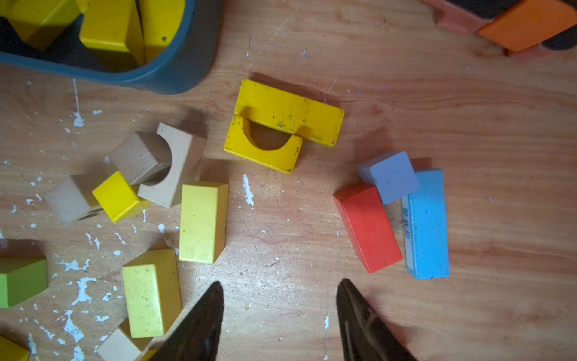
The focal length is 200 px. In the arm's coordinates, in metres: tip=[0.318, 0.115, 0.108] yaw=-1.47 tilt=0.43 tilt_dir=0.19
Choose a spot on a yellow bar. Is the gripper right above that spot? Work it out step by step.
Yellow bar: at (285, 112)
Spot straight below the gripper: (288, 230)
Offset right in the image ~ -0.003 m
Offset up in the image ~ 0.100 m
Image right, in the arm's axes = (cos(yaw), sin(yaw)) = (cos(-1.47), sin(-1.47)) = (0.101, -0.995)
Image up, in the arm's axes = (-sin(yaw), cos(yaw)) = (0.995, 0.101)
Move = offset right * image right + offset up * image up = -0.003 * (0.101, -0.995) + 0.100 * (0.995, 0.101) = (0.099, 0.013) m
New position = tip + move = (0.318, 0.115) + (0.099, 0.013) = (0.417, 0.128) m
Distance to move = sqrt(0.099**2 + 0.013**2) = 0.100 m
Lined up (within 0.02 m)? 0.100 >= 0.02, so no
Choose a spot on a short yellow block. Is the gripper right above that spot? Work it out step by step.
Short yellow block: at (123, 205)
Spot straight below the gripper: (288, 230)
Offset right in the image ~ -0.134 m
Offset up in the image ~ 0.026 m
Image right, in the arm's axes = (cos(yaw), sin(yaw)) = (cos(-1.47), sin(-1.47)) = (0.101, -0.995)
Image up, in the arm's axes = (-sin(yaw), cos(yaw)) = (0.995, 0.101)
Move = offset right * image right + offset up * image up = -0.134 * (0.101, -0.995) + 0.026 * (0.995, 0.101) = (0.012, 0.136) m
New position = tip + move = (0.318, 0.115) + (0.012, 0.136) = (0.330, 0.251) m
Distance to move = sqrt(0.012**2 + 0.136**2) = 0.137 m
Lined up (within 0.02 m)? 0.137 >= 0.02, so no
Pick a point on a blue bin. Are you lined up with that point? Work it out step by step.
Blue bin: at (177, 70)
Spot straight below the gripper: (288, 230)
Offset right in the image ~ -0.077 m
Offset up in the image ~ 0.117 m
Image right, in the arm's axes = (cos(yaw), sin(yaw)) = (cos(-1.47), sin(-1.47)) = (0.101, -0.995)
Image up, in the arm's axes = (-sin(yaw), cos(yaw)) = (0.995, 0.101)
Move = offset right * image right + offset up * image up = -0.077 * (0.101, -0.995) + 0.117 * (0.995, 0.101) = (0.109, 0.088) m
New position = tip + move = (0.318, 0.115) + (0.109, 0.088) = (0.427, 0.203) m
Distance to move = sqrt(0.109**2 + 0.088**2) = 0.140 m
Lined up (within 0.02 m)? 0.140 >= 0.02, so no
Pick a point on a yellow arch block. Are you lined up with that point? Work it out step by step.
Yellow arch block: at (279, 159)
Spot straight below the gripper: (288, 230)
Offset right in the image ~ -0.007 m
Offset up in the image ~ 0.061 m
Image right, in the arm's axes = (cos(yaw), sin(yaw)) = (cos(-1.47), sin(-1.47)) = (0.101, -0.995)
Image up, in the arm's axes = (-sin(yaw), cos(yaw)) = (0.995, 0.101)
Move = offset right * image right + offset up * image up = -0.007 * (0.101, -0.995) + 0.061 * (0.995, 0.101) = (0.060, 0.013) m
New position = tip + move = (0.318, 0.115) + (0.060, 0.013) = (0.378, 0.128) m
Distance to move = sqrt(0.060**2 + 0.013**2) = 0.061 m
Lined up (within 0.02 m)? 0.061 >= 0.02, so no
